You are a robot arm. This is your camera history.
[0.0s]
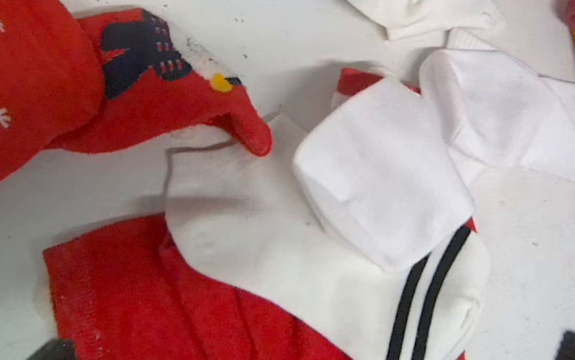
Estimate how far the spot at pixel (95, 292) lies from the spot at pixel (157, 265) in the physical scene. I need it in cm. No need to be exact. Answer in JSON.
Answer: {"estimate_cm": 3}
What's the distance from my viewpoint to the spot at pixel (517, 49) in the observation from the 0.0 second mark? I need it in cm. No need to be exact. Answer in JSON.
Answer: {"estimate_cm": 33}
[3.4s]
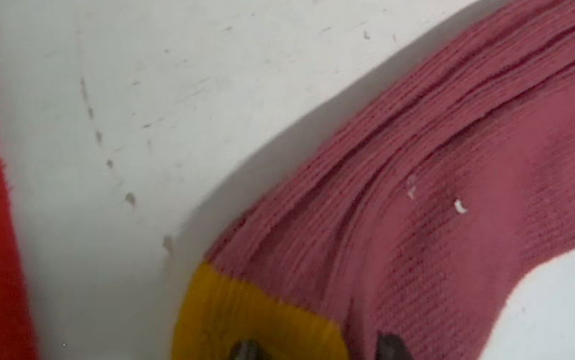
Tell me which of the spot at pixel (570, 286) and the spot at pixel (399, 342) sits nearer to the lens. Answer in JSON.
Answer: {"estimate": "spot at pixel (399, 342)"}
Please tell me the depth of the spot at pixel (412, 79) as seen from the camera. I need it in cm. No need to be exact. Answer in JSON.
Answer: {"estimate_cm": 12}
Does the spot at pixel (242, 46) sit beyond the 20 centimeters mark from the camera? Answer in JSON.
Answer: {"estimate": false}
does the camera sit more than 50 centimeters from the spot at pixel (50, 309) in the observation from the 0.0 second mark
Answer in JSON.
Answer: {"estimate": false}
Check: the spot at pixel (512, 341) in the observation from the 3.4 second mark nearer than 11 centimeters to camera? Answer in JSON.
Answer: {"estimate": false}
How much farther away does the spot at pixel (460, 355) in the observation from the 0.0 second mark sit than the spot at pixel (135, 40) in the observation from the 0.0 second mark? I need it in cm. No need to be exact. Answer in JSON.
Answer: {"estimate_cm": 4}
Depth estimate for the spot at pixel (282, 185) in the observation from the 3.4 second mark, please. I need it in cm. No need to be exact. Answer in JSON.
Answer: {"estimate_cm": 11}
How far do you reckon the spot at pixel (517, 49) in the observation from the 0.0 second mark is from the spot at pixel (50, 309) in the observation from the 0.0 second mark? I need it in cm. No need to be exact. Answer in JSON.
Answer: {"estimate_cm": 32}
